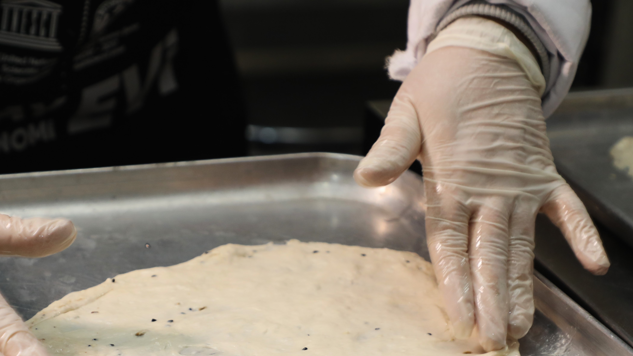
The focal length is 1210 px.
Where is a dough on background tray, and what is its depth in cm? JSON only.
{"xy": [261, 348], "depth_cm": 66.6}
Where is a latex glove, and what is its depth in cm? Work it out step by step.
Position in the image: (481, 186)
Edges: (441, 49), (523, 334)
Apparent size = sqrt((523 - 441)^2 + (334 - 49)^2) = 297 px
Actual size ≈ 17.4 cm
Depth = focal length * actual size / apparent size = 1210 * 17.4 / 297 = 70.9 cm
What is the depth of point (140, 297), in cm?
70.6
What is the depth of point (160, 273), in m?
0.729
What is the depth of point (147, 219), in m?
0.794
